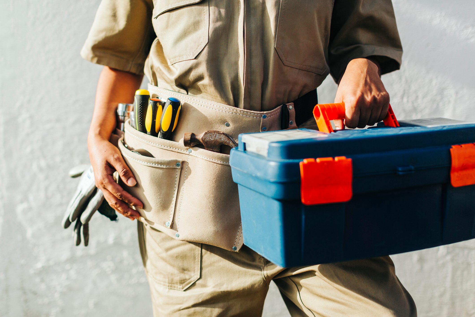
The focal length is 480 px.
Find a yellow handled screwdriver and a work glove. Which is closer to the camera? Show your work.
Yellow handled screwdriver: at (140, 109), depth ~ 84.1 cm
Work glove: at (85, 204), depth ~ 98.4 cm
Comparison: 84.1 < 98.4
Answer: yellow handled screwdriver
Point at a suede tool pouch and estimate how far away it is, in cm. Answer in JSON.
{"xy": [183, 189], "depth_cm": 81.8}
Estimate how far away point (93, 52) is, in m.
0.969
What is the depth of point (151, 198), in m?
0.835
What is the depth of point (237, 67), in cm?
78.9
